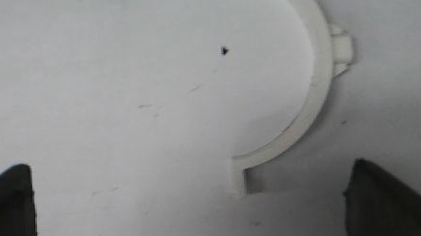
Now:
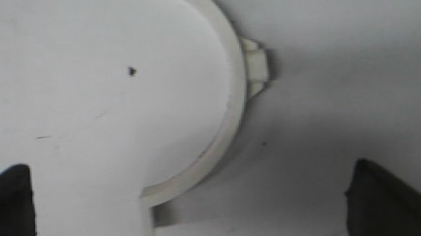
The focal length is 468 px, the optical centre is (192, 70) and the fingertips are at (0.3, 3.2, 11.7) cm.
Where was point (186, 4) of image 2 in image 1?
out of view
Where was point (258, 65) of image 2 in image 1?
[344, 46]
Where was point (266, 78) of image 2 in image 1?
[350, 59]
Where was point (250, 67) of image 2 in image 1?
[336, 48]
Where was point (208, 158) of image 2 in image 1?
[291, 132]
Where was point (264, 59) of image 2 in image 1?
[349, 42]
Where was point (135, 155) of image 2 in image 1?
[224, 126]
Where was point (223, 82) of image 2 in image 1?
[306, 64]
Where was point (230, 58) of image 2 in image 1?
[314, 42]
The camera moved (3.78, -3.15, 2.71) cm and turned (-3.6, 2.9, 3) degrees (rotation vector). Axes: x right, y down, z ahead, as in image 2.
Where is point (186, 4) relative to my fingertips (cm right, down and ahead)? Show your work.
Match in image 1: out of view, so can't triangulate
Depth by eye ≈ 26.2 cm
Right of the camera = (x − centre x) × depth / focal length = (186 − 192) × 26.2 / 468 = -0.3 cm
Down from the camera = (y − centre y) × depth / focal length = (4 − 70) × 26.2 / 468 = -3.7 cm
From the fingertips = (right, down, depth) − fingertips = (-0.3, -3.7, 26.2) − (0.3, 3.2, 11.7) = (-0.6, -6.9, 14.5) cm
Is that point where the fingertips would close? no
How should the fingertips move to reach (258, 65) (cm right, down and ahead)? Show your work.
Match in image 1: (344, 46)
Lens distortion: small
Without the rotation = (344, 46) rotated by (3.6, -2.9, -3) degrees = (317, 10)
Parallax in x = 317 − 258 = 59 px
Pixels from centre = 317 − 192 = 125 px
Depth = (focal length × move right − pixels from centre × move ahead) / parallax = (468 × 3.78 − 125 × 2.71) / 59 = (1769.04 − 338.75) / 59 = 1430.29 / 59 = 24.2 cm
Right of the camera = (x − centre x) × depth / focal length = (258 − 192) × 24.2 / 468 = 3.4 cm
Down from the camera = (y − centre y) × depth / focal length = (65 − 70) × 24.2 / 468 = -0.3 cm
From the fingertips = (right, down, depth) − fingertips = (3.4, -0.3, 24.2) − (0.3, 3.2, 11.7) = (3.1, -3.5, 12.5) cm
Is that point where the fingertips would close? no
